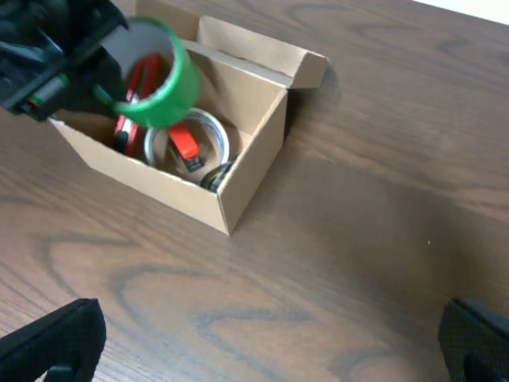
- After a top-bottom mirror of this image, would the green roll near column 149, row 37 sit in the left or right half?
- left
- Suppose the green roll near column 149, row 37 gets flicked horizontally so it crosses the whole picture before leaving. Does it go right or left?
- right
